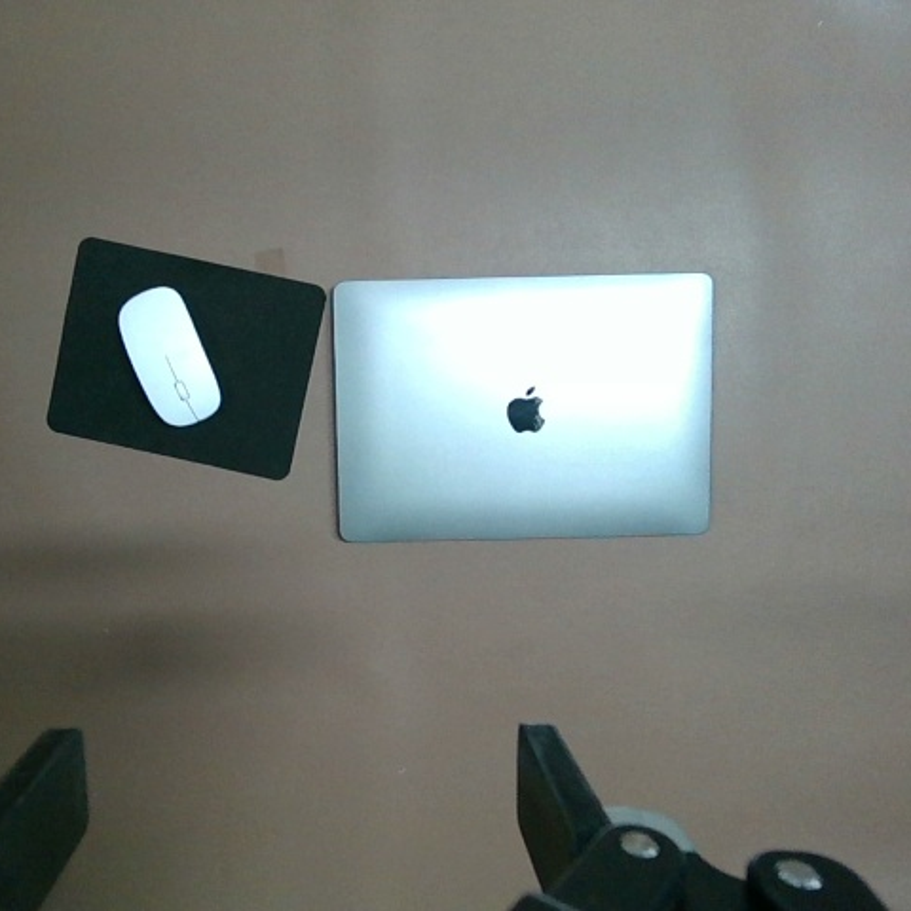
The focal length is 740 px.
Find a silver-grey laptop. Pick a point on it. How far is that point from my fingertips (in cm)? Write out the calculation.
Where the fingertips would meet: at (305, 741), depth ~ 16.4 cm
Silver-grey laptop: at (511, 407), depth ~ 59.4 cm
Ahead = object depth - fingertip depth = 59.4 - 16.4 = 43.0 cm
Right of the fingertips ~ 13.9 cm
Down from the fingertips ~ -10.8 cm
Distance = sqrt(ahead**2 + right**2 + down**2) = sqrt(43.0**2 + 13.9**2 + (-10.8)**2) = 46.5 cm
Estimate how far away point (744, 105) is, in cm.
57.4
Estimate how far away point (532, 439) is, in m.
0.596
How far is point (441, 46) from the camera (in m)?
0.576
